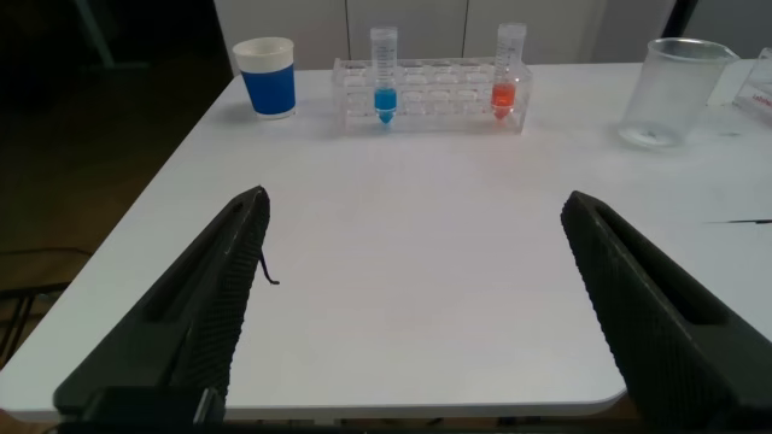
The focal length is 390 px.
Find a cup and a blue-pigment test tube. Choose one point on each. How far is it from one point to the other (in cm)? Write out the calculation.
Cup: pixel (263, 53), depth ≈ 47.9 cm
Blue-pigment test tube: pixel (381, 34), depth ≈ 44.4 cm
Offset in the image plane ≈ 14.6 cm
Depth offset = 47.9 - 44.4 = 3.5 cm
Distance = √(offset in the image plane² + depth offset²) = √(14.6² + 3.5²) = 15.0 cm
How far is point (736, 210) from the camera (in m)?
0.373
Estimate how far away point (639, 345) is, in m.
0.082
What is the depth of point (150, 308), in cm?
7.5
